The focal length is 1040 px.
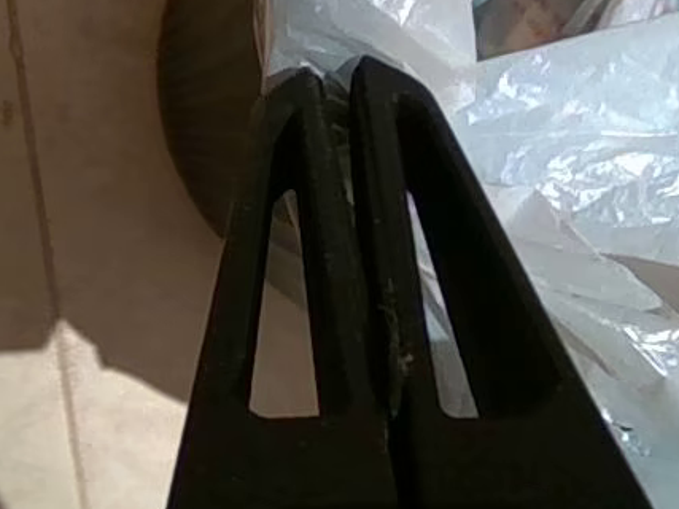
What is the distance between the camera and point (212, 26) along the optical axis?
372mm

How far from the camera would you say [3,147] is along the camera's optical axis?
0.373m

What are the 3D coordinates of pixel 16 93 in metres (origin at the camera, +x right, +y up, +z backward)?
(-0.122, 0.060, -0.372)

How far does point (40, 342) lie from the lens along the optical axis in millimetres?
387

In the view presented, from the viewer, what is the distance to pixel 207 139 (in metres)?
0.386

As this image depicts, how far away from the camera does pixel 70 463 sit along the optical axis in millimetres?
397

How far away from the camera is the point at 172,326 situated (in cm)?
40.3

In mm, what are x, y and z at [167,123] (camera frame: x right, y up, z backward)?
(-68, 51, -392)

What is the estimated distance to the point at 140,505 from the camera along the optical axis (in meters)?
0.409

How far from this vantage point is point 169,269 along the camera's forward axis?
0.401m
